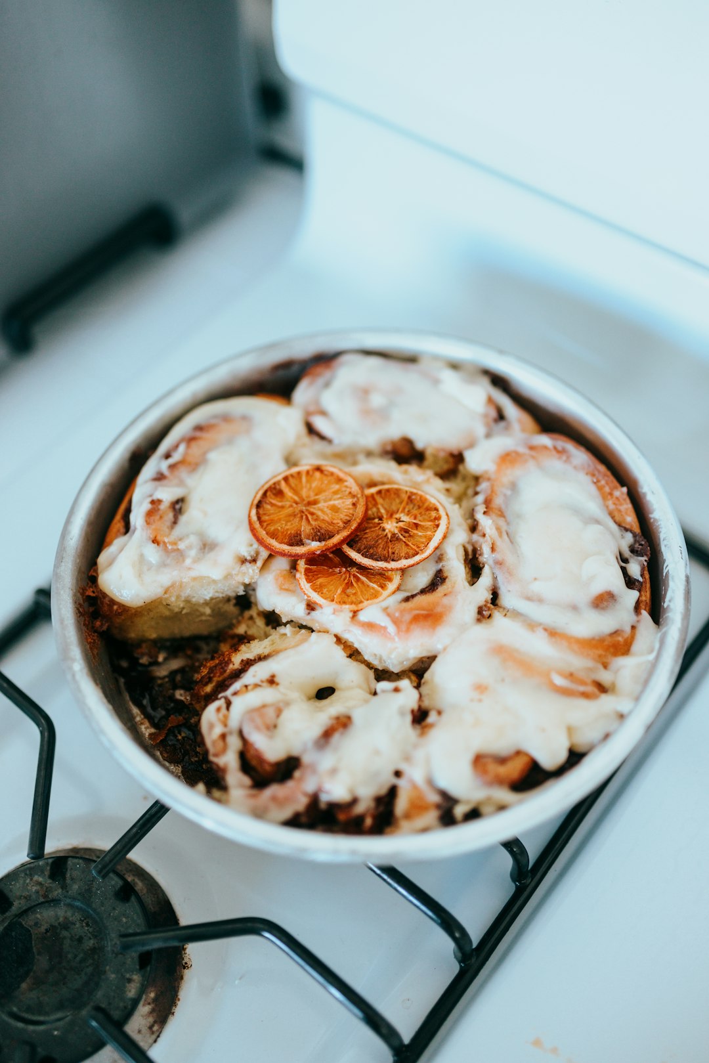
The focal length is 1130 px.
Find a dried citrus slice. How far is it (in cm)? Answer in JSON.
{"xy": [306, 510], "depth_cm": 42.7}
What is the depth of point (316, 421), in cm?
47.3
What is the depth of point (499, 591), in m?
0.420
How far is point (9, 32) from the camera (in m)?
0.484
